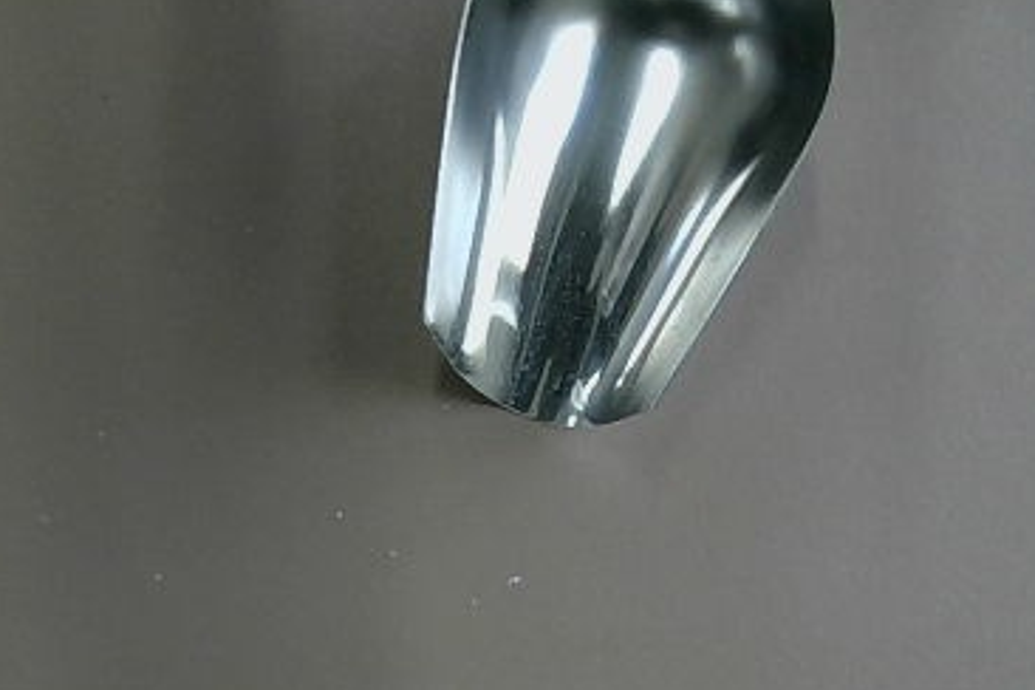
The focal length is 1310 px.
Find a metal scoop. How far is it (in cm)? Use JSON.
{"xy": [646, 29], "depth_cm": 35.0}
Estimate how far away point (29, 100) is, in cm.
37.5
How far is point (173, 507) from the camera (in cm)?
37.1
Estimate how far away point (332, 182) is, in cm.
37.4
